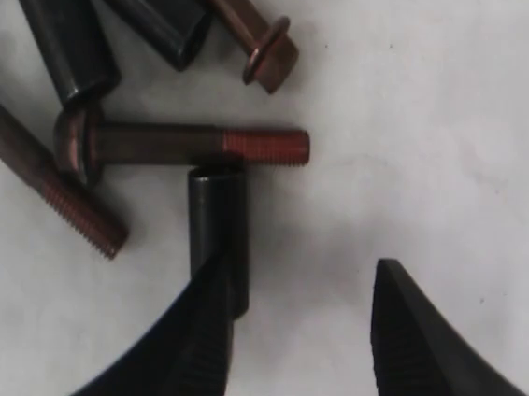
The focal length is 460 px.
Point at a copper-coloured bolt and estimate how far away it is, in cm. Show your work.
Position in the image: (88, 142)
Endpoints: (55, 150), (264, 129)
Apparent size = sqrt((264 - 55)**2 + (150 - 129)**2) = 210 px
Physical size ~ 5.4 cm
Distance = focal length * physical size / apparent size = 460 * 5.4 / 210 = 11.8 cm
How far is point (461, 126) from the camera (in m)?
0.140
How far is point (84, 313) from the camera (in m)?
0.131
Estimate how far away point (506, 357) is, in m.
0.146
